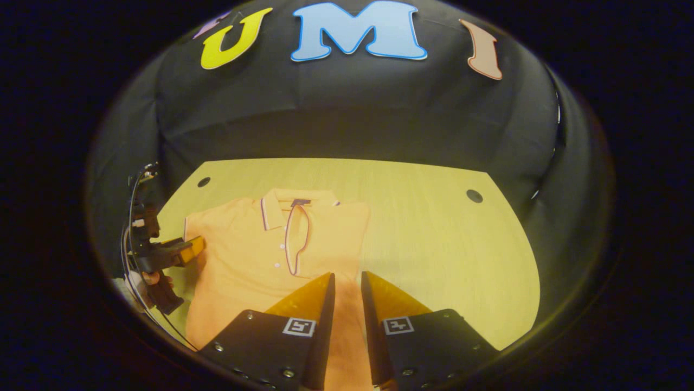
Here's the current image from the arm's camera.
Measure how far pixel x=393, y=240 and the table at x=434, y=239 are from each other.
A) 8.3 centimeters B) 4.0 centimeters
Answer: A) 8.3 centimeters
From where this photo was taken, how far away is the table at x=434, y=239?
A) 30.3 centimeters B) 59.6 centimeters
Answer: A) 30.3 centimeters
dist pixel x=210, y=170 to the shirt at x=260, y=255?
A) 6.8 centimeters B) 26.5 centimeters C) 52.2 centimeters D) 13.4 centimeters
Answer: C) 52.2 centimeters
